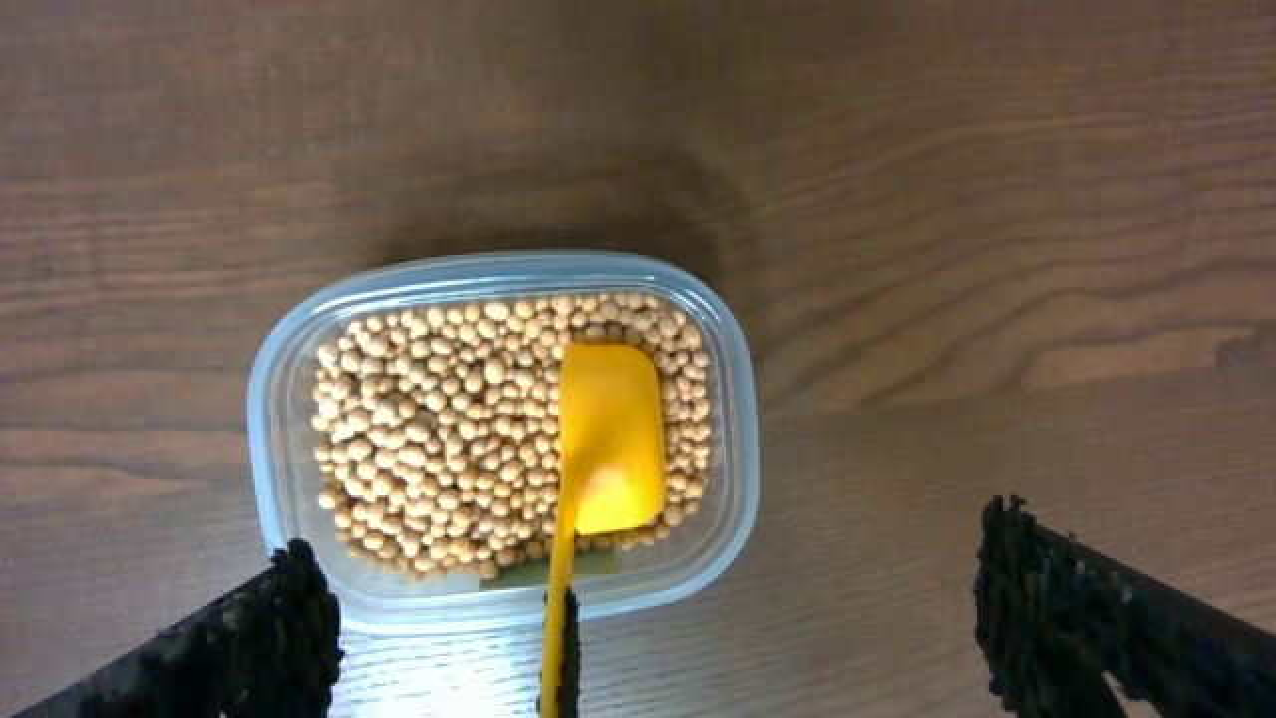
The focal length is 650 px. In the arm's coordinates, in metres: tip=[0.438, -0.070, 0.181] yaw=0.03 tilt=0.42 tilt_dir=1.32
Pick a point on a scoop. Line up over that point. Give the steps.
Scoop: at (609, 399)
Spot straight below the gripper: (588, 455)
Offset right in the picture ~ 0.007 m
Offset up in the picture ~ 0.018 m
Picture right, in the arm's axes = (cos(yaw), sin(yaw)) = (cos(0.03), sin(0.03)) = (1.000, 0.030)
Picture up, in the arm's axes = (-sin(yaw), cos(yaw)) = (-0.030, 1.000)
Move = offset right * picture right + offset up * picture up = 0.007 * (1.000, 0.030) + 0.018 * (-0.030, 1.000) = (0.006, 0.018) m
Target = tip + move = (0.438, -0.070) + (0.006, 0.018) = (0.444, -0.052) m
Distance to move = sqrt(0.006**2 + 0.018**2) = 0.019 m
Already lined up (within 0.02 m)? 0.019 < 0.02, so yes
